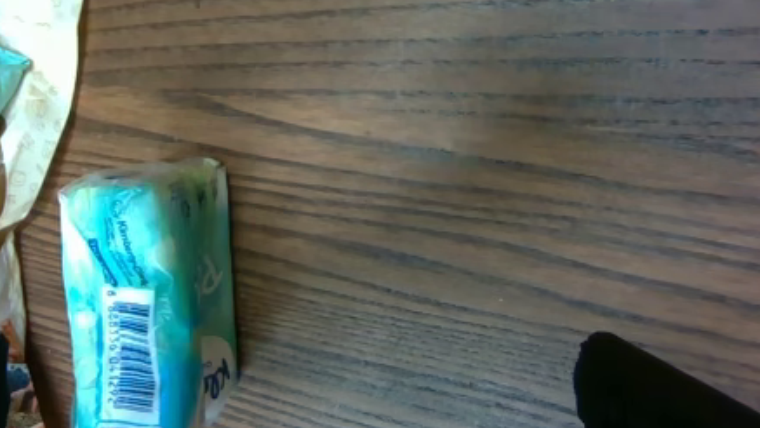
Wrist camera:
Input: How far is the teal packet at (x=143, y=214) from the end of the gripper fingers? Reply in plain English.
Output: The straight-line distance between the gripper tips and the teal packet at (x=143, y=214) is 5.5 cm.
